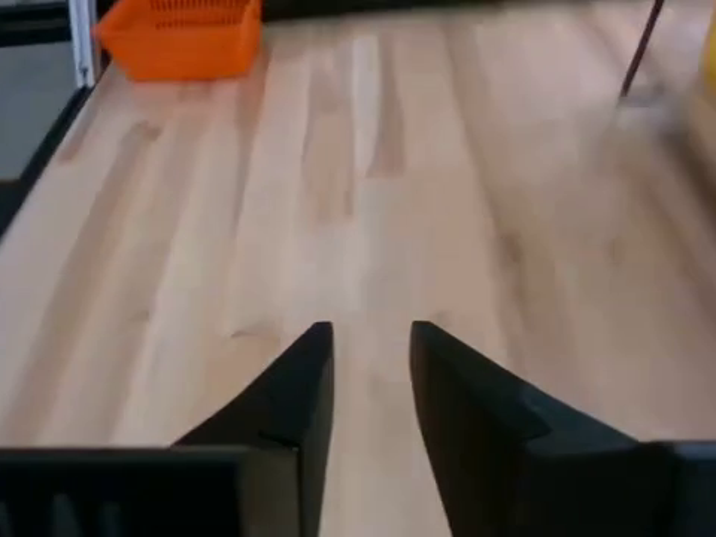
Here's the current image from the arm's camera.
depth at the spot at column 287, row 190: 375mm
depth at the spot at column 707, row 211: 337mm
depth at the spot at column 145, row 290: 320mm
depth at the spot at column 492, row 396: 72mm
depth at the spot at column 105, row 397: 272mm
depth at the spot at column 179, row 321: 303mm
